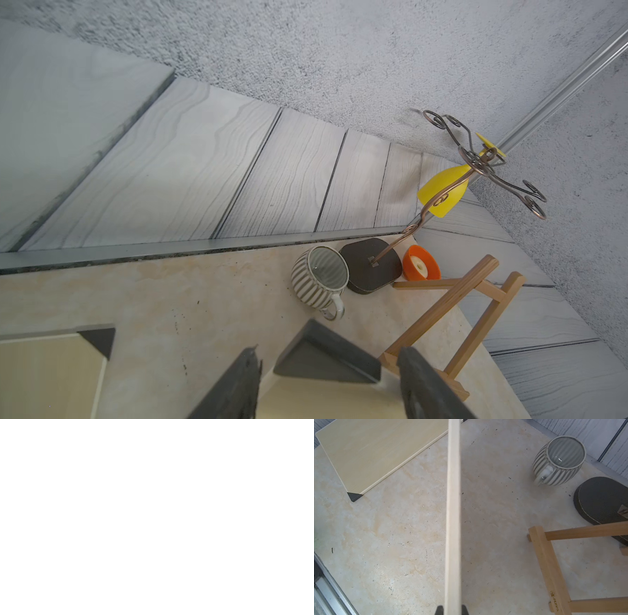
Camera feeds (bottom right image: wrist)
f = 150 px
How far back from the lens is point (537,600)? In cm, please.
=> I'd say 34.9 cm.
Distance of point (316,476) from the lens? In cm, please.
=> It's 40.8 cm away.
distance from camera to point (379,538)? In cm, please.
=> I'd estimate 36.7 cm.
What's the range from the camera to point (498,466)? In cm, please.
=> Point (498,466) sits about 44.2 cm away.
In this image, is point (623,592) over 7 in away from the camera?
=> Yes
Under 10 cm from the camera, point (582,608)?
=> No
